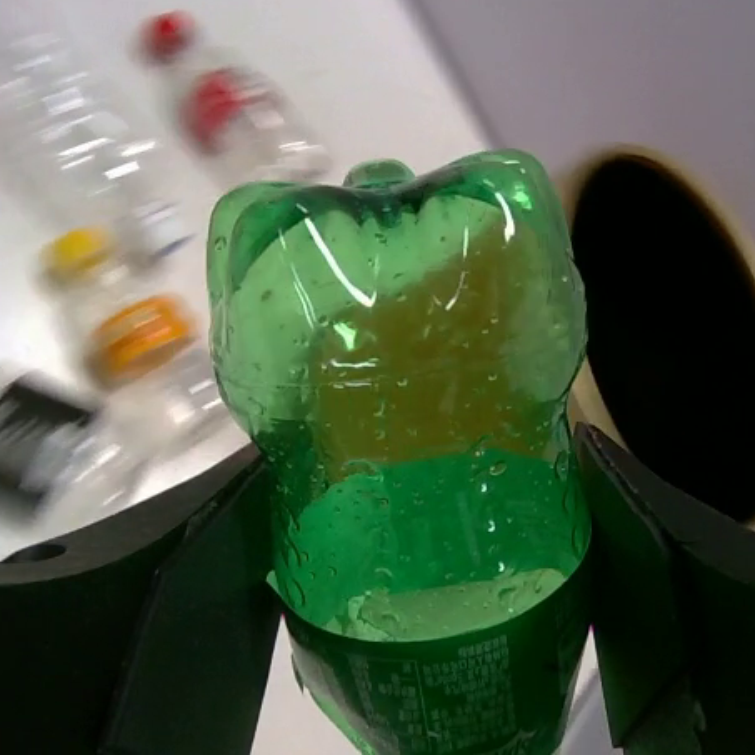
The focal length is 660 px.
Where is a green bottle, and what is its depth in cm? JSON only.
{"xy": [399, 337], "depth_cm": 9.9}
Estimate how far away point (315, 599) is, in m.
0.101
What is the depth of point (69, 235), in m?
0.380
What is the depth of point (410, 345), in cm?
9.9
